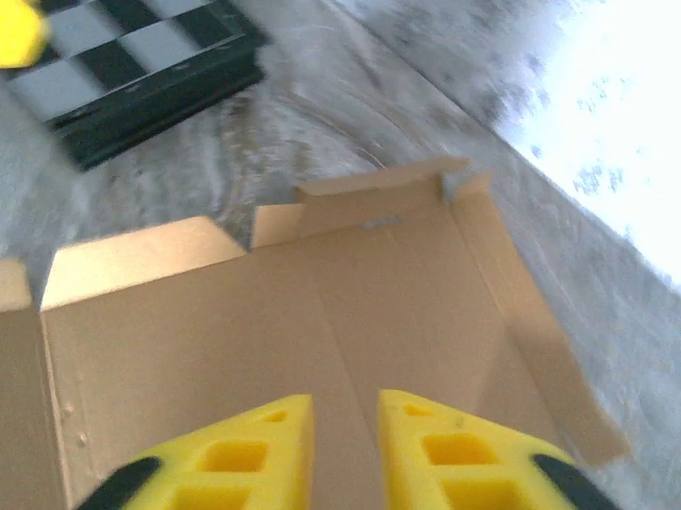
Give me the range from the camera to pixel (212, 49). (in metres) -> 0.325
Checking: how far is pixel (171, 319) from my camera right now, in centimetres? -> 28.1
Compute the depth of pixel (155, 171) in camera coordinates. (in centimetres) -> 31.9
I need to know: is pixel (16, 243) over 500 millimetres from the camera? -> No
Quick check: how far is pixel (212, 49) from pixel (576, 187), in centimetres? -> 35.7
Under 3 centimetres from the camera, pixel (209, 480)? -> No
